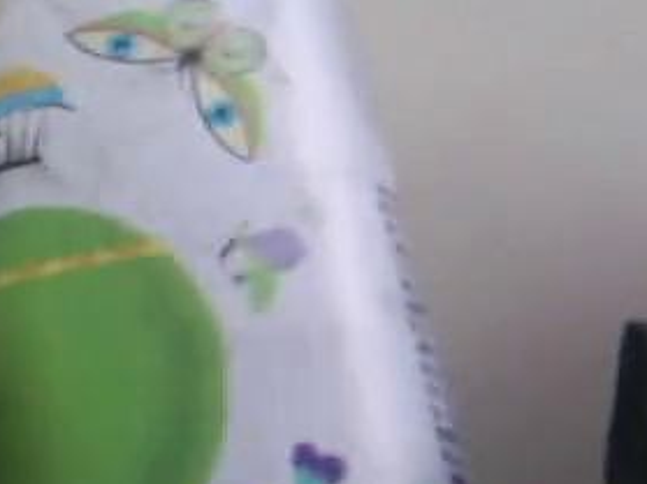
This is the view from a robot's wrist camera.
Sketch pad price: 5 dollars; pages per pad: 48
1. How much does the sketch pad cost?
The sketch pad costs 5 dollars.
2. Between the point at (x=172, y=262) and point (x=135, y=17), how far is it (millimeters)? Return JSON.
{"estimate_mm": 33}
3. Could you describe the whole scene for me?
A white surface decorated with colorful drawings fills the left side, including a big green rounded shape with a yellow stripe and a butterfly-like design whose wings look like blue eyes. A row of small dark marks runs along its right edge. Beyond it is a plain, pale grayish background with a dark object at the far right, and the picture is rather blurry.
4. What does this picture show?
It shows a blurry close-up of a white surface with colorful drawings on it, in front of a plain pale background.
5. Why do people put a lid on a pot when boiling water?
A lid traps heat so the water boils faster.
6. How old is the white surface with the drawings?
The photo can't tell me that.
